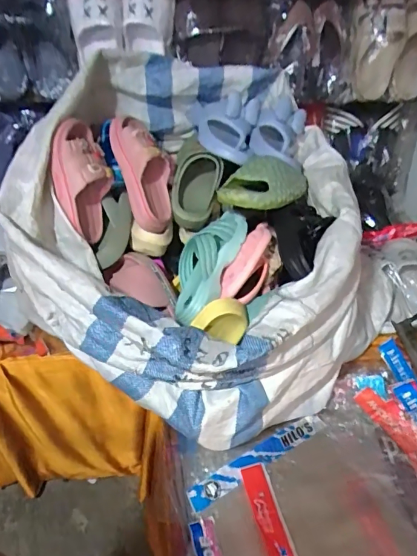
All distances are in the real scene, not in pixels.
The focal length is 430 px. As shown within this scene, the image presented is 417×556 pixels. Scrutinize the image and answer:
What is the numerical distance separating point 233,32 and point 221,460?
0.86 meters

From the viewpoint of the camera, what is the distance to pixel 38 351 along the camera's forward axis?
88.8 centimetres

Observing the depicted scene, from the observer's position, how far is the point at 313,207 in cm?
82.0

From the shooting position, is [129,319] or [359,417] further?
[359,417]

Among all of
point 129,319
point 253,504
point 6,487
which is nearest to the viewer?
point 129,319

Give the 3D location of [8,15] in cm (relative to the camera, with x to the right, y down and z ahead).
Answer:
(-41.6, -54.6, 90.0)

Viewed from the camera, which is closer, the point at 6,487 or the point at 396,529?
the point at 396,529

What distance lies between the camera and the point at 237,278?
72.4cm

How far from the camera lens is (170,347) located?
0.57 meters

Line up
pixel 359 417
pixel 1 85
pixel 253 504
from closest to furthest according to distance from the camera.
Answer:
pixel 253 504, pixel 359 417, pixel 1 85

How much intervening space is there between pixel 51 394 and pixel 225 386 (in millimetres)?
492

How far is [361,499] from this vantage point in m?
0.70

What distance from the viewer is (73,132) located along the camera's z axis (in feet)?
2.53

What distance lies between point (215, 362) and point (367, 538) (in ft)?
1.28

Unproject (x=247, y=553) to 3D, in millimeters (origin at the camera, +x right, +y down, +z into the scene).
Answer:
(59, 416, 630)

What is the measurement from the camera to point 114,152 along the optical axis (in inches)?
32.31

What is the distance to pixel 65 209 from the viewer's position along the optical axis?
785 mm

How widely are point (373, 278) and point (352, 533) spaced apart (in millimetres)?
498

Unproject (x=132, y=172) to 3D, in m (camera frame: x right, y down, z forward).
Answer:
(-0.146, -0.202, 0.827)

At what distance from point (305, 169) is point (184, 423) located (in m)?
0.54

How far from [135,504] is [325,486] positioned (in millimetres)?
812

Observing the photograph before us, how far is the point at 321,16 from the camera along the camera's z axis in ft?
3.04
